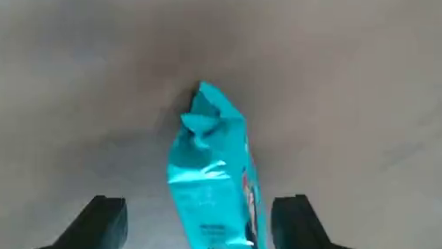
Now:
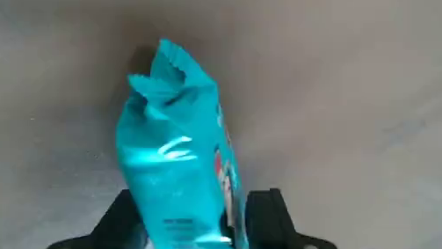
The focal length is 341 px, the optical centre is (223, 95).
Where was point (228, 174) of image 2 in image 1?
[252, 190]
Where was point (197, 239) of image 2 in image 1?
[227, 242]
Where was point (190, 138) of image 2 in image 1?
[225, 162]
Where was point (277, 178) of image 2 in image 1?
[289, 194]
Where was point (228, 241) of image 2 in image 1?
[252, 244]
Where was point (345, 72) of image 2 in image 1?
[347, 105]
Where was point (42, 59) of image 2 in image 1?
[107, 97]
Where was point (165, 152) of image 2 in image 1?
[205, 172]
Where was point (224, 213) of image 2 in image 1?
[249, 221]
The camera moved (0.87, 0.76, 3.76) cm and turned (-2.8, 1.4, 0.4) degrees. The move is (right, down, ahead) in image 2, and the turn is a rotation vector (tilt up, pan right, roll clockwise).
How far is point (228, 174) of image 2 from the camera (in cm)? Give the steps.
Match in image 1: (252, 190)
Lens distortion: small
With the camera's turn undone = (252, 190) rotated by (2.8, -1.4, -0.4) degrees = (244, 172)
Disparity in x = 244 − 228 = 16 px
Pixels from centre = 244 − 223 = 21 px
Depth = (focal length × move right − pixels from centre × move ahead) ÷ disparity = (341 × 0.87 − 21 × 3.76) ÷ 16 = (296.67 − 78.96) ÷ 16 = 217.71 ÷ 16 = 13.6 cm
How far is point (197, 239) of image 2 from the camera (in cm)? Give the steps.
Match in image 1: (227, 242)
Lens distortion: small
With the camera's turn undone = (227, 242) rotated by (2.8, -1.4, -0.4) degrees = (220, 223)
Disparity in x = 220 − 197 = 23 px
Pixels from centre = 220 − 223 = -3 px
Depth = (focal length × move right − pixels from centre × move ahead) ÷ disparity = (341 × 0.87 − (-3) × 3.76) ÷ 23 = (296.67 − (-11.28)) ÷ 23 = 307.95 ÷ 23 = 13.4 cm
